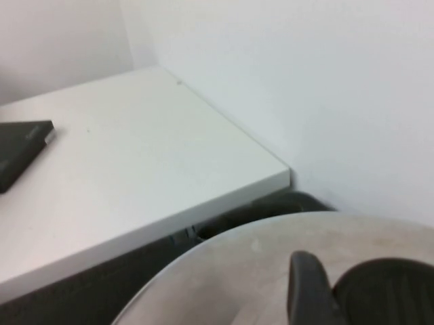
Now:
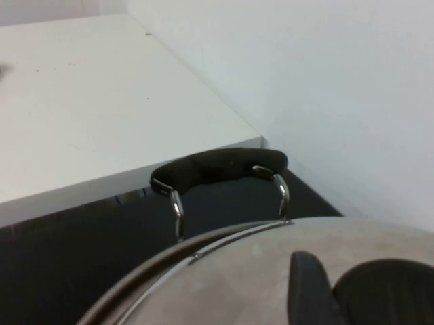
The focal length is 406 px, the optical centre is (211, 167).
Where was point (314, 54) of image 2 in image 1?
[324, 97]
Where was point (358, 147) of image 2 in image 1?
[374, 174]
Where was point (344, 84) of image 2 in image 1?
[353, 122]
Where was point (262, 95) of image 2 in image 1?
[286, 131]
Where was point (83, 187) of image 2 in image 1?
[142, 234]
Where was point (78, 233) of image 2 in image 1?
[142, 275]
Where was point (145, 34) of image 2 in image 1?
[176, 83]
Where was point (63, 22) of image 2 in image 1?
[105, 82]
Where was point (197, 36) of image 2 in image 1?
[223, 83]
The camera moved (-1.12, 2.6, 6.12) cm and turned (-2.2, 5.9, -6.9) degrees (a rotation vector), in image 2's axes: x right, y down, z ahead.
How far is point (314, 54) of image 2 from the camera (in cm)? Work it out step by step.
In image 1: (324, 97)
Lens distortion: small
Without the rotation = (324, 97) rotated by (2.2, -5.9, 6.9) degrees = (289, 94)
Disparity in y = 94 - 54 = 40 px
Pixels from centre = 94 - 167 = -73 px
Depth = (focal length * move down - pixels from centre * move ahead) / disparity = (406 * 2.6 - (-73) * 6.12) / 40 = (1055.6 - (-446.76)) / 40 = 1502.36 / 40 = 37.6 cm
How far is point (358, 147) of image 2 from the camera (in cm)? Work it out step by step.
In image 1: (374, 174)
Lens distortion: small
Without the rotation = (374, 174) rotated by (2.2, -5.9, 6.9) degrees = (326, 175)
Disparity in x = 326 - 358 = -32 px
Pixels from centre = 326 - 211 = 115 px
Depth = (focal length * move right - pixels from centre * move ahead) / disparity = (406 * (-1.12) - 115 * 6.12) / (-32) = (-454.72 - 703.8) / (-32) = -1158.52 / (-32) = 36.2 cm
